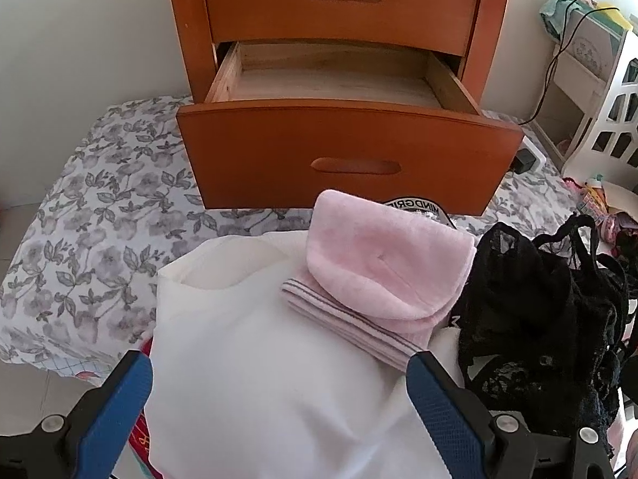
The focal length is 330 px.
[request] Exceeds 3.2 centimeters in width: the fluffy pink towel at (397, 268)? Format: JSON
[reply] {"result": true}
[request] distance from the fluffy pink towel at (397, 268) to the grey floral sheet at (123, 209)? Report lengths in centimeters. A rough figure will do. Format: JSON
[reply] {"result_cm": 56}
